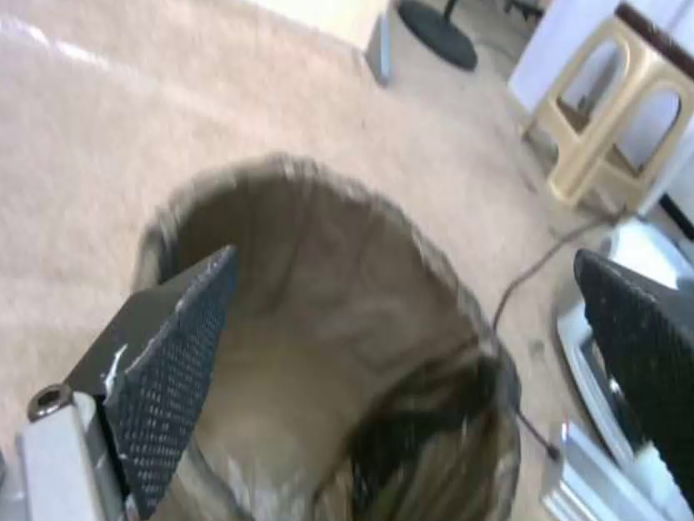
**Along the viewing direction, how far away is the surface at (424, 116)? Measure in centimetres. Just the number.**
123.5

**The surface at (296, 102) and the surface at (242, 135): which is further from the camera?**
surface at (296, 102)

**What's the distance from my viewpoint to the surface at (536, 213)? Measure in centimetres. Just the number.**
120.2

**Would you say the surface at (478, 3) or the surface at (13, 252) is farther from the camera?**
surface at (478, 3)

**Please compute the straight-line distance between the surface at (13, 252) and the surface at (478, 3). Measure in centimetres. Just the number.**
301.1

